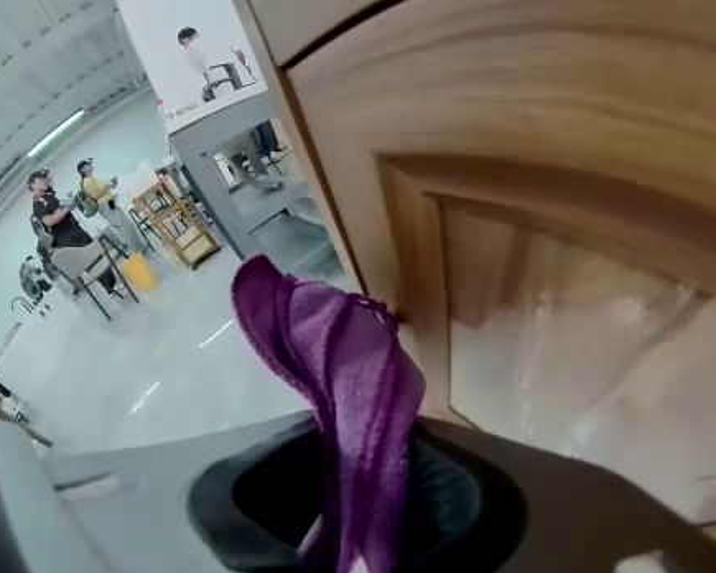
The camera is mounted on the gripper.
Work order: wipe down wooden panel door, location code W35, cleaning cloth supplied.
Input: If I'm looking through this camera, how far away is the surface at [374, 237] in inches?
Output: 4.6
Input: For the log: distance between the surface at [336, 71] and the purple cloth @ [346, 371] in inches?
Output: 4.3
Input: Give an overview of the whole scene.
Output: A gripper holds a purple cloth close to a wooden panelled surface in a large, bright indoor room. The view is tilted, with people, a chair, tables and a wooden rack in the background on a shiny pale floor.
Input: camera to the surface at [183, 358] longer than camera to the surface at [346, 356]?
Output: Yes
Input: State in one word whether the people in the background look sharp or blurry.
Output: Blurry
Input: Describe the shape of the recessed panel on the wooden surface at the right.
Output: It is an angular panel with straight edges, set inside a raised wooden frame.
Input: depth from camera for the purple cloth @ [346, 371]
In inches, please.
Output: 3.8
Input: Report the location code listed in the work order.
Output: Location code W35
